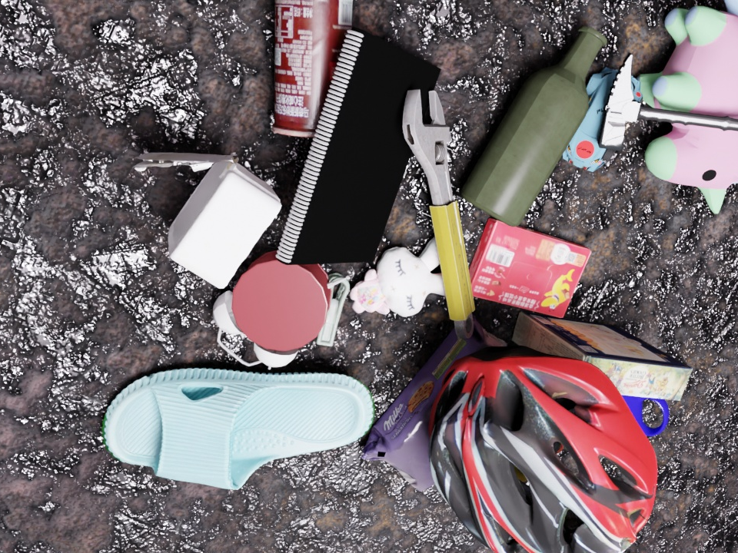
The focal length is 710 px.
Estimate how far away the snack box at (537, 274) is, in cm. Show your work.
Opposite edges: (474, 255), (577, 286)
True size ≈ 12.3 cm
Size in pixels = √((577 − 474)² + (286 − 255)²) = 108 px
Depth = focal length × true size ÷ size in pixels = 710 × 12.3 ÷ 108 = 80.9 cm
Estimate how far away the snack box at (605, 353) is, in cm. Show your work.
Opposite edges: (518, 313), (683, 392)
True size ≈ 20.7 cm
Size in pixels = √((683 − 518)² + (392 − 313)²) = 183 px
Depth = focal length × true size ÷ size in pixels = 710 × 20.7 ÷ 183 = 80.3 cm
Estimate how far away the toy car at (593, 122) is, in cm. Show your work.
Opposite edges: (617, 70), (571, 163)
True size ≈ 11.1 cm
Size in pixels = √((617 − 571)² + (163 − 70)²) = 104 px
Depth = focal length × true size ÷ size in pixels = 710 × 11.1 ÷ 104 = 75.8 cm
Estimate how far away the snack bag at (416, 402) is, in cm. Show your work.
Opposite edges: (476, 320), (397, 470)
True size ≈ 19.6 cm
Size in pixels = √((476 − 397)² + (470 − 320)²) = 170 px
Depth = focal length × true size ÷ size in pixels = 710 × 19.6 ÷ 170 = 81.9 cm
